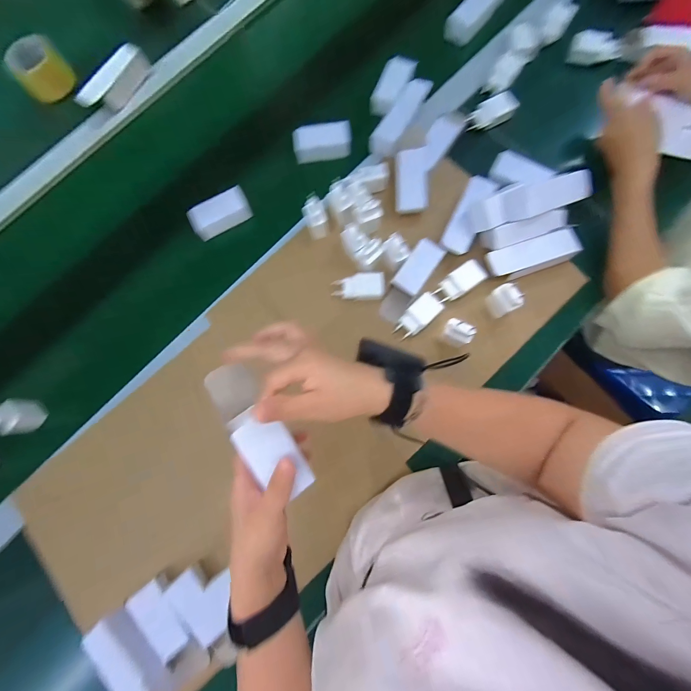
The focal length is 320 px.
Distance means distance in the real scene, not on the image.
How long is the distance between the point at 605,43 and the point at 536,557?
820 mm

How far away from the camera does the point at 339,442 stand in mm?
459

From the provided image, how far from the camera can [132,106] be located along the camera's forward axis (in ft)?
1.991

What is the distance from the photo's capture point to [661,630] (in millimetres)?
126

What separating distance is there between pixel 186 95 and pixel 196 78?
1.56 inches

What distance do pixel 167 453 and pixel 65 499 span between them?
136mm

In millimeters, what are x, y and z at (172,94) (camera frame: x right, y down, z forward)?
(-343, -497, 631)

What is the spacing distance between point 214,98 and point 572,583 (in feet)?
2.970

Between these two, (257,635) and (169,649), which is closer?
(257,635)

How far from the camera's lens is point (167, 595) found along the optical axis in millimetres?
425

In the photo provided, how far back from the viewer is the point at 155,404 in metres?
0.520

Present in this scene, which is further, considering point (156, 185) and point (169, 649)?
point (156, 185)

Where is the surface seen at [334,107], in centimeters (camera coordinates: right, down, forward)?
(-2.4, -53.5, 71.5)

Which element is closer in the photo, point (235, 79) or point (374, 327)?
point (374, 327)

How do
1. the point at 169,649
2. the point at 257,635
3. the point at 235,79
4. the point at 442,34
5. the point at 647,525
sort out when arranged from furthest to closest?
the point at 235,79 > the point at 442,34 > the point at 169,649 > the point at 257,635 > the point at 647,525

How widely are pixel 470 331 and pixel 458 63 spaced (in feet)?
1.748

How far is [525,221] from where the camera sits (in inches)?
18.71

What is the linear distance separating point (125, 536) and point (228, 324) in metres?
0.365

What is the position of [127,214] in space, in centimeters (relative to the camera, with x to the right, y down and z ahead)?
(-42.4, -25.5, 61.9)

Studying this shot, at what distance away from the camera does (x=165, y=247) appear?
667 millimetres

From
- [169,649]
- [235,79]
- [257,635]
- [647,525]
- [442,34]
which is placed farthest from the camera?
[235,79]

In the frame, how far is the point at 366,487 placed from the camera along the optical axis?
1.479 feet

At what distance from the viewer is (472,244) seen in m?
0.492
